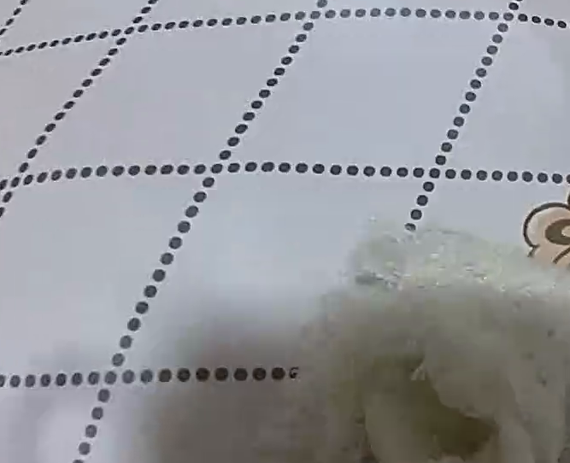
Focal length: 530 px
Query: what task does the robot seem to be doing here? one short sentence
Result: It seems to be reaching for or handling a soft, pale fluffy item on a patterned surface.
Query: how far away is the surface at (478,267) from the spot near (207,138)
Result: It comes to 0.076m.
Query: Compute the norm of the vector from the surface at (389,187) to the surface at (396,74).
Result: It's about 0.037m.
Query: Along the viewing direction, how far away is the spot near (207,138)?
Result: Approximately 0.136m.
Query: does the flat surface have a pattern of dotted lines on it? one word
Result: Yes
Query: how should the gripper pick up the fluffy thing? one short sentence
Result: Pinch it gently so it doesn't get squashed or torn.
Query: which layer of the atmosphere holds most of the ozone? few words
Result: The stratosphere
